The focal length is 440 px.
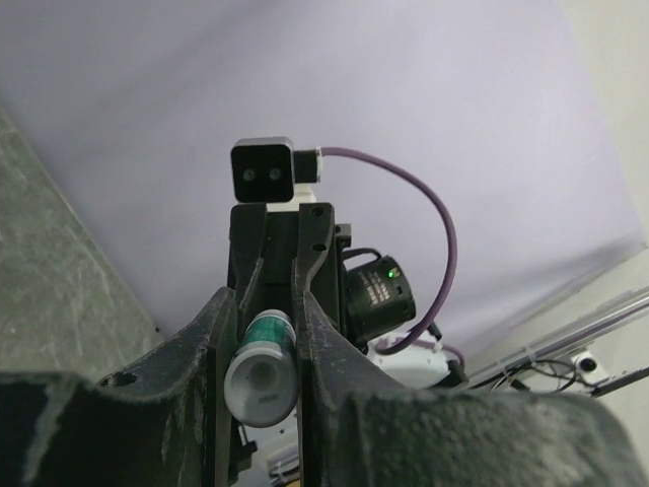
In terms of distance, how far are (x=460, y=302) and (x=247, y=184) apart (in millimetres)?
673

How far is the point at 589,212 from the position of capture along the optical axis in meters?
0.87

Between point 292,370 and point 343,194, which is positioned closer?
point 292,370

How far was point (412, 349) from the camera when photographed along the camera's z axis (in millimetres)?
507

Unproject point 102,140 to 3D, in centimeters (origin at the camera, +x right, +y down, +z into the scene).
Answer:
(-38.8, -18.1, 73.5)

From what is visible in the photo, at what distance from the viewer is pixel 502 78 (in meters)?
0.78

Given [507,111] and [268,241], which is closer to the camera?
[268,241]

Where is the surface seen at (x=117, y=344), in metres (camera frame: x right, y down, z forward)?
(-0.311, 0.151, 0.629)

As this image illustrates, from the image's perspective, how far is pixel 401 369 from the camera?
489 mm

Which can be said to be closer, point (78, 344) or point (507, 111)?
point (78, 344)

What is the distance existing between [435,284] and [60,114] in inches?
29.36

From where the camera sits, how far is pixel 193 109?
2.391 ft

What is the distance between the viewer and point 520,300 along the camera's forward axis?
893mm

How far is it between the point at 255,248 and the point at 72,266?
515mm

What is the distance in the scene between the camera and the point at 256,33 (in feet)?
2.32

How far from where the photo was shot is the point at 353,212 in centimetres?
79.6

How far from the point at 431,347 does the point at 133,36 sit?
66.7cm

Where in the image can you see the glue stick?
[262,367]
